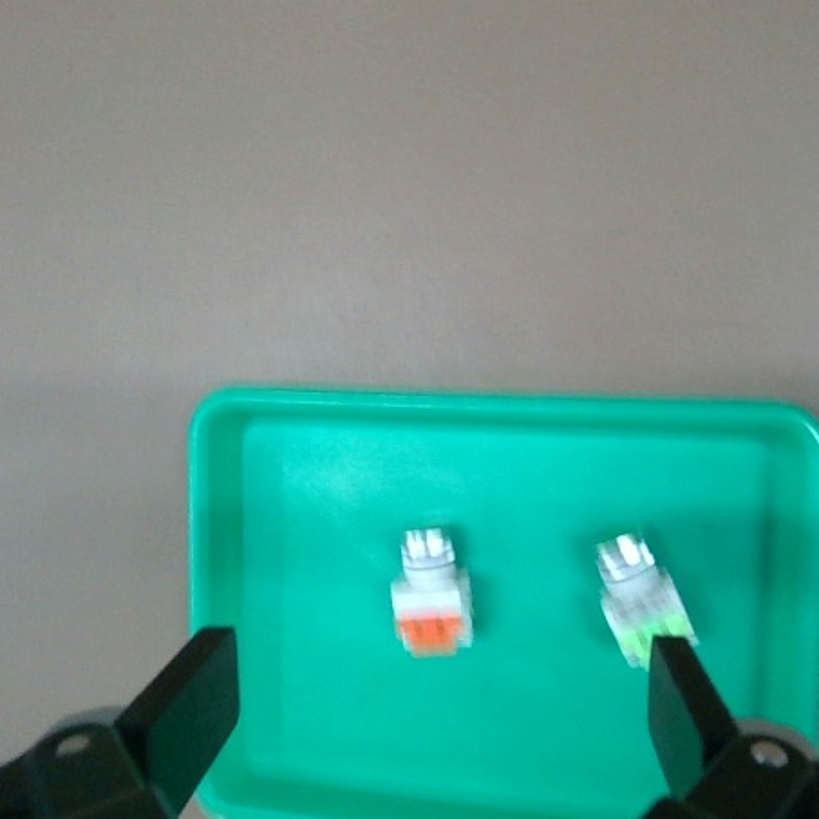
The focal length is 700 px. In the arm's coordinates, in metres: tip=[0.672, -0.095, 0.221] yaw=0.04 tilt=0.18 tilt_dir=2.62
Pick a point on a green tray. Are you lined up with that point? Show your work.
Green tray: pixel (512, 736)
Going straight down, the gripper lands at: (532, 524)
Error right in the image: about -0.014 m
Error up in the image: about -0.121 m
Image right, in the arm's axes = (cos(yaw), sin(yaw)) = (cos(0.04), sin(0.04)) = (0.999, 0.040)
Image up, in the arm's axes = (-sin(yaw), cos(yaw)) = (-0.040, 0.999)
Move = error right * image right + error up * image up = -0.014 * (0.999, 0.040) + (-0.121) * (-0.040, 0.999) = (-0.009, -0.121) m
New position = tip + move = (0.672, -0.095) + (-0.009, -0.121) = (0.663, -0.216) m
Length of the move = sqrt((-0.009)^2 + (-0.121)^2) = 0.121 m
Lined up (within 0.02 m)? 0.121 >= 0.02, so no
